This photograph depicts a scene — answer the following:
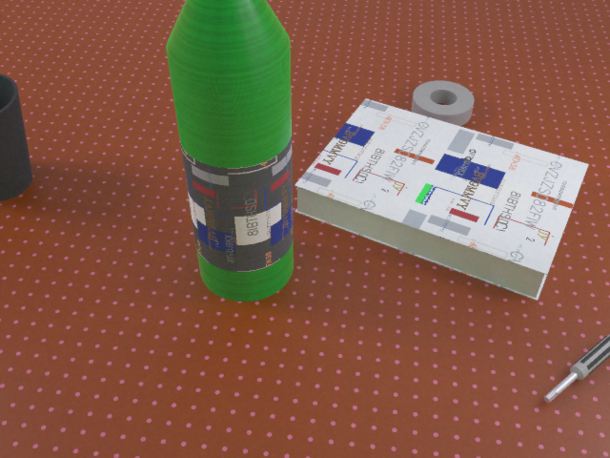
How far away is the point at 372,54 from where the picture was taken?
931 millimetres

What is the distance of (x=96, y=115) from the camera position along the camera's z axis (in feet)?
2.731

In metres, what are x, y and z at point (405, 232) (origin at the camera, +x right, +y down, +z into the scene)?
(0.094, 0.003, 0.660)

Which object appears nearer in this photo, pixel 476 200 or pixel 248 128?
pixel 248 128

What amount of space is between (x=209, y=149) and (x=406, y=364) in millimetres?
240

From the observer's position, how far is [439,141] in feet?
2.428

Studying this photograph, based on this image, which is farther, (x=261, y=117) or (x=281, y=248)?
(x=281, y=248)

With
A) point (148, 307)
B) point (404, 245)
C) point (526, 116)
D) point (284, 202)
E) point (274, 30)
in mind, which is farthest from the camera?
point (526, 116)

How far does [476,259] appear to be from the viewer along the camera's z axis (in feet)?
2.095

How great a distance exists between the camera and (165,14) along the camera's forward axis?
3.306 ft

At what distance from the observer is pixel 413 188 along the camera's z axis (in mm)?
687

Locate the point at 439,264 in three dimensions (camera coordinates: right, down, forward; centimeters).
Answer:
(12.7, 3.4, 66.3)

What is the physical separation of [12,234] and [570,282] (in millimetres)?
535

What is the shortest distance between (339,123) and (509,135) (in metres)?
0.195

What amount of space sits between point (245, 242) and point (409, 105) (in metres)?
0.360

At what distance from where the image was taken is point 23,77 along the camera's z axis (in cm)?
89.0

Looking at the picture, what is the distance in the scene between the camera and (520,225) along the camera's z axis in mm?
650
